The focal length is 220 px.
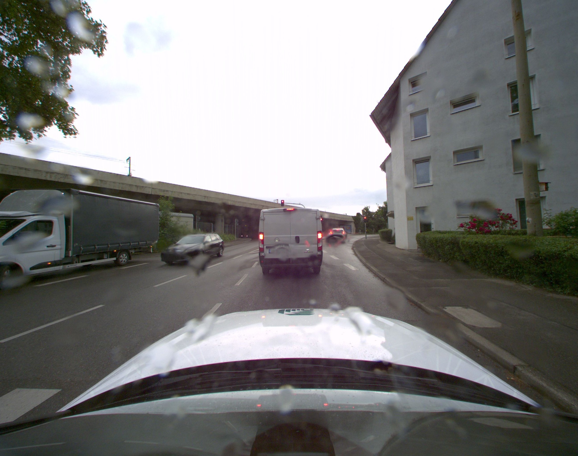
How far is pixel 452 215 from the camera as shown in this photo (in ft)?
36.6

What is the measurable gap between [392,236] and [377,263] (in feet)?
48.1

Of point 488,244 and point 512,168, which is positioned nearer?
point 488,244

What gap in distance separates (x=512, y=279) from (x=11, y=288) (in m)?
13.8

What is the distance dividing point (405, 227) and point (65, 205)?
51.7 ft

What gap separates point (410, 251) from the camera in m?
12.0

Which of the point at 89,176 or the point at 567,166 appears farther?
the point at 89,176

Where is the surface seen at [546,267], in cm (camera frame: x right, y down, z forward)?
(509, 82, 434)

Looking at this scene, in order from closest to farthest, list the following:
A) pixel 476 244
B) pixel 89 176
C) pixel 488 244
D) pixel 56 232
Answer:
pixel 488 244 → pixel 476 244 → pixel 56 232 → pixel 89 176

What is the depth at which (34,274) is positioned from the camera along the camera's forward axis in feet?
23.1

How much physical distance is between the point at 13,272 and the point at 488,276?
45.1 feet

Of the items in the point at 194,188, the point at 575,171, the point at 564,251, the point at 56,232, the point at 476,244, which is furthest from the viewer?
the point at 194,188

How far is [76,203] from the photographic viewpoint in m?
8.16

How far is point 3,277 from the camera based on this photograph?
6177 mm

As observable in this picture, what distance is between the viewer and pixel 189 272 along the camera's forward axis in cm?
813

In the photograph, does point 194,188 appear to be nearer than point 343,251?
No

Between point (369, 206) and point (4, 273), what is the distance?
82.1 m

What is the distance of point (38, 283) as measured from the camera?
278 inches

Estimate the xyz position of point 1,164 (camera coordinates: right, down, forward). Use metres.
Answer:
(-24.29, -5.10, 17.99)

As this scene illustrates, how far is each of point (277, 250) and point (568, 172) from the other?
1240cm

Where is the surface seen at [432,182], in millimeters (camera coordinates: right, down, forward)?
(7677, -2406, 11868)

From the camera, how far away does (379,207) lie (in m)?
33.4

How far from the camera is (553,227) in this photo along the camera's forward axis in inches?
215
